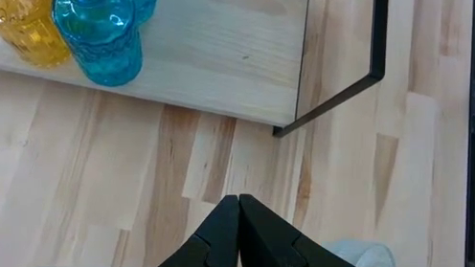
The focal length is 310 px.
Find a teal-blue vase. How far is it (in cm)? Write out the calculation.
Pixel: (94, 17)
Edges: (63, 38), (136, 26)
Size in the image = sqrt((136 - 63)^2 + (38 - 26)^2) = 74 px
Real size ≈ 5.6 cm
Depth = focal length * real size / size in the image = 310 * 5.6 / 74 = 23.5 cm
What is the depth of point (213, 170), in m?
0.359
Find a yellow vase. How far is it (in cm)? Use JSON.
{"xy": [11, 3], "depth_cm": 22.5}
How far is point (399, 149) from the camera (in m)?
0.399
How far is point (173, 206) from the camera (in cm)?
34.6
